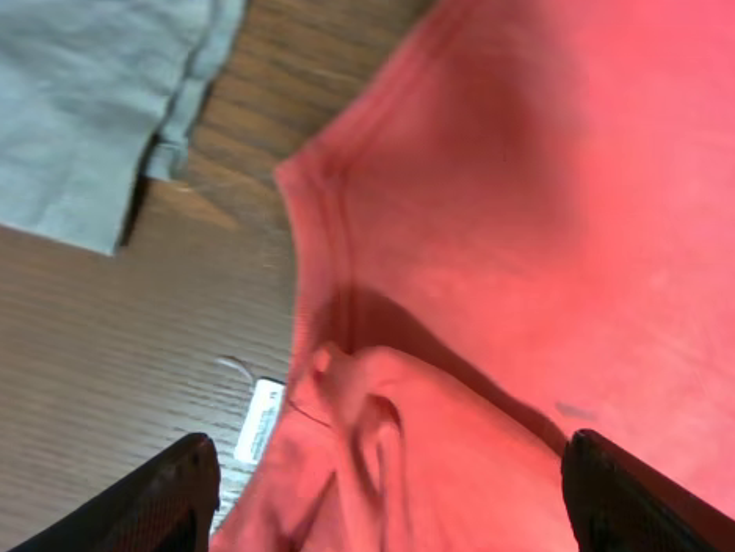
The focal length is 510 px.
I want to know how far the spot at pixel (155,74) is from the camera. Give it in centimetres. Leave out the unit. 18.9
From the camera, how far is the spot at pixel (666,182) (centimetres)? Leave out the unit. 20.3
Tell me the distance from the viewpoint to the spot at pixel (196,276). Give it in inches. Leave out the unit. 7.8
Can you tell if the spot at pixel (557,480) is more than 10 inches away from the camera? No.
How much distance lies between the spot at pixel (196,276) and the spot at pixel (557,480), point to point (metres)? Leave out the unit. 0.157
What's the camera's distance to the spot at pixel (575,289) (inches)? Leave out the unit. 8.0
